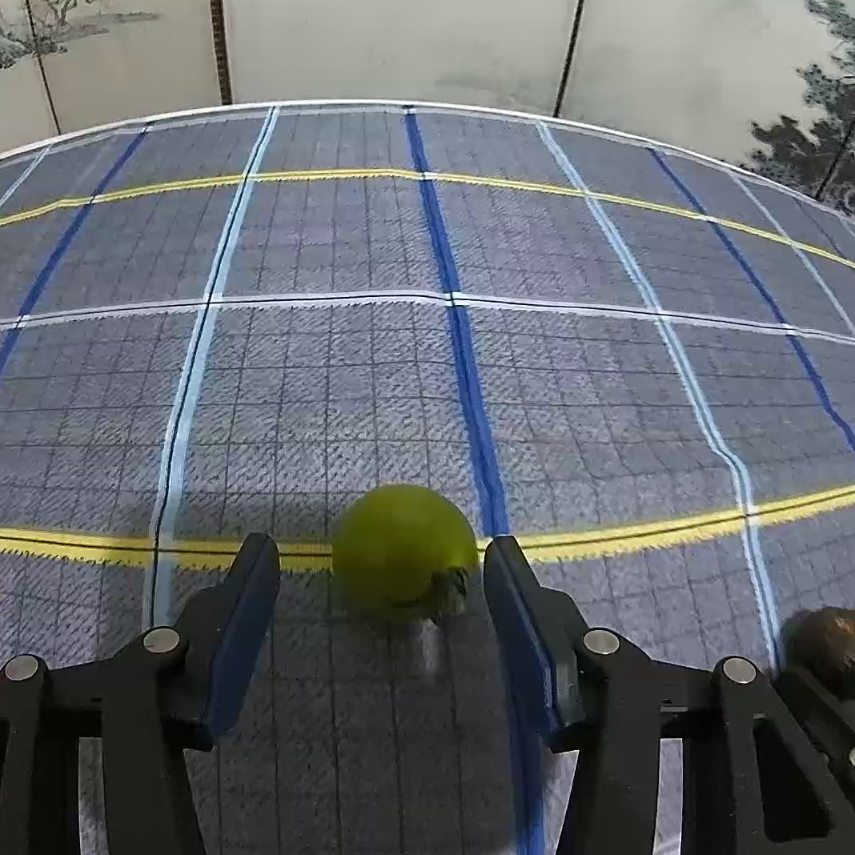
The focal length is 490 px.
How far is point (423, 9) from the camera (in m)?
0.490
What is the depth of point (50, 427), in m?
0.161
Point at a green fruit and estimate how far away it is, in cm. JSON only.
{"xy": [406, 552], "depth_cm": 11.0}
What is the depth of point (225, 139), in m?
0.293
